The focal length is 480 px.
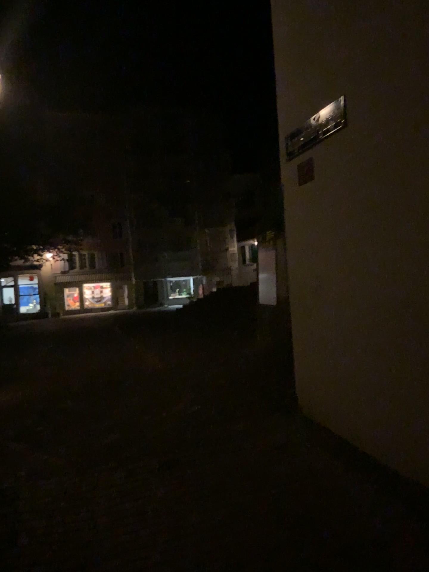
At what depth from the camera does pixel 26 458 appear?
13.1 ft

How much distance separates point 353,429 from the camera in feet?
11.1

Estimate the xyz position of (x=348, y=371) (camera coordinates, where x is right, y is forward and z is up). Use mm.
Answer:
(952, 3375, -643)

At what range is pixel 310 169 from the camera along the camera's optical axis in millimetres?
3697

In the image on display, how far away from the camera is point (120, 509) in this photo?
3086 millimetres

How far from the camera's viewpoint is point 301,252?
3.89 m

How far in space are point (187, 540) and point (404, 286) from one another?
191cm

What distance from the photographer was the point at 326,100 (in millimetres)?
3395

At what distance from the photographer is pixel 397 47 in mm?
2658

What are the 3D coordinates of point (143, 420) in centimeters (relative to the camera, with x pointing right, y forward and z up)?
(-71, 481, -141)

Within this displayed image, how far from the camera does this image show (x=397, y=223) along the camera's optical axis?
9.16 feet

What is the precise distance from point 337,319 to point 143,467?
1.86 metres

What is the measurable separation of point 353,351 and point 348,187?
1.12 m

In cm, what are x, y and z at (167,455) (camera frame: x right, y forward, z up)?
(-37, 386, -142)

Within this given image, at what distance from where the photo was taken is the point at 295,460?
3562 mm

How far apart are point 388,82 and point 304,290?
66.8 inches

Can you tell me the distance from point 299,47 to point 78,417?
405 cm
